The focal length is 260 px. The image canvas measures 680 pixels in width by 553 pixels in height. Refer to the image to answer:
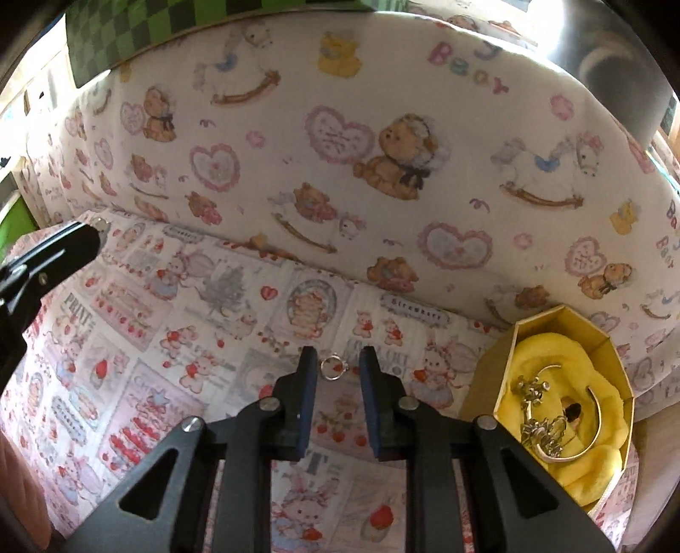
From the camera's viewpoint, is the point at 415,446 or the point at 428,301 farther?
the point at 428,301

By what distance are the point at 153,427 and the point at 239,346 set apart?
0.229 ft

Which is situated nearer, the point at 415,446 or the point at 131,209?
the point at 415,446

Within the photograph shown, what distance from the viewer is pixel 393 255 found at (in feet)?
0.43

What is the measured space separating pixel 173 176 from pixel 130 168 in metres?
0.05

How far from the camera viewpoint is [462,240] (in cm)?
10.9

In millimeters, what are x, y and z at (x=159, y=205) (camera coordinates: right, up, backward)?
(-139, 63, -160)

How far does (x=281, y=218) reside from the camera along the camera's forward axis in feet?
0.46

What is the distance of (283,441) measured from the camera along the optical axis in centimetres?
6.6

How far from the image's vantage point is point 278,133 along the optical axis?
0.10 meters

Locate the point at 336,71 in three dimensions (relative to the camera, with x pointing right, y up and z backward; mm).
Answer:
(0, 74, -67)

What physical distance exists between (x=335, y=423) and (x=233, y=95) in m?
0.16

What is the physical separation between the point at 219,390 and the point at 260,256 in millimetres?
87

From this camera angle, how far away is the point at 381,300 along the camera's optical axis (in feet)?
0.50

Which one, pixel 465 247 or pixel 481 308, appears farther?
pixel 481 308

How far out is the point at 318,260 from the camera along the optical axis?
157mm

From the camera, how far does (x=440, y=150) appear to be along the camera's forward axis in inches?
3.17

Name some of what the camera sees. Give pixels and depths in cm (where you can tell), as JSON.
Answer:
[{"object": "thin bangle", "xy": [595, 419]}, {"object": "octagonal cardboard box", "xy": [481, 383], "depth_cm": 11.2}, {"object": "padded backdrop", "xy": [341, 179], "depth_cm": 10.6}, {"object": "silver ring", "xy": [332, 368]}]
